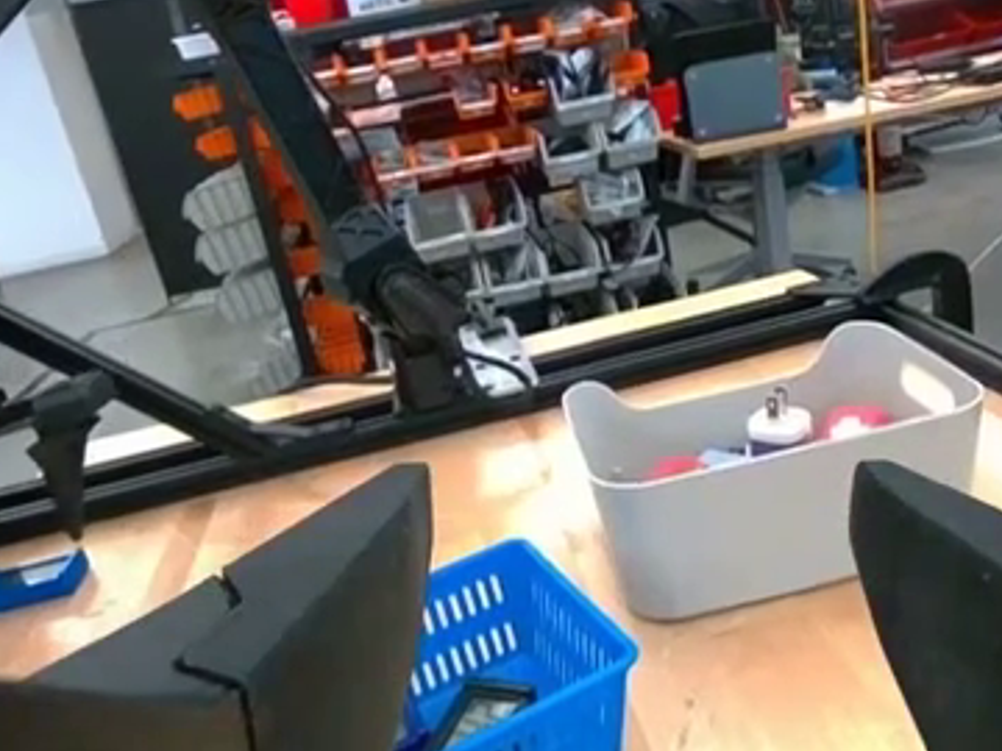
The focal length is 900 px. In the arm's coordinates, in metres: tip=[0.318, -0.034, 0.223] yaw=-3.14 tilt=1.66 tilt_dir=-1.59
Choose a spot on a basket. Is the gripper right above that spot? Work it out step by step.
Basket: pixel (725, 535)
Going straight down, the gripper lands: below the image
Gap right in the image ≈ 0.038 m
Gap up in the image ≈ 0.278 m
Image right, in the arm's axes = (cos(yaw), sin(yaw)) = (cos(-3.14), sin(-3.14)) = (-1.000, -0.002)
Image up, in the arm's axes = (-sin(yaw), cos(yaw)) = (0.002, -1.000)
Move = gap right · image right + gap up · image up = 0.038 · (-1.000, -0.002) + 0.278 · (0.002, -1.000) = (-0.037, -0.278) m
New position = tip + move = (0.318, -0.034) + (-0.037, -0.278) = (0.281, -0.312) m
Length of the move = √((-0.037)² + (-0.278)²) = 0.280 m
Lined up (within 0.02 m)? 0.280 ≥ 0.02, so no
